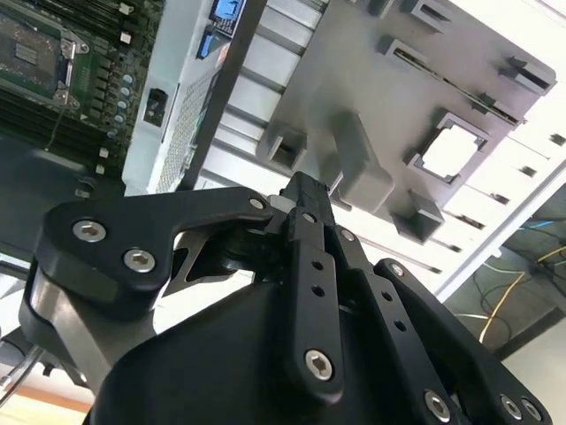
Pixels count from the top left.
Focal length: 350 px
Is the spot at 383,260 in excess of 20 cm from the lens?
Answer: No
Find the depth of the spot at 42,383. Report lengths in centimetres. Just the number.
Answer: 196.5
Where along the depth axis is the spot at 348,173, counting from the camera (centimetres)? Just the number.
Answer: 24.5
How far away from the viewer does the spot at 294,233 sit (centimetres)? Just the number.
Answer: 10.7
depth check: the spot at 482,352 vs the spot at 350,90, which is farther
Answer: spot at 350,90
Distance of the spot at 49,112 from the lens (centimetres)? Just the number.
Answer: 34.1
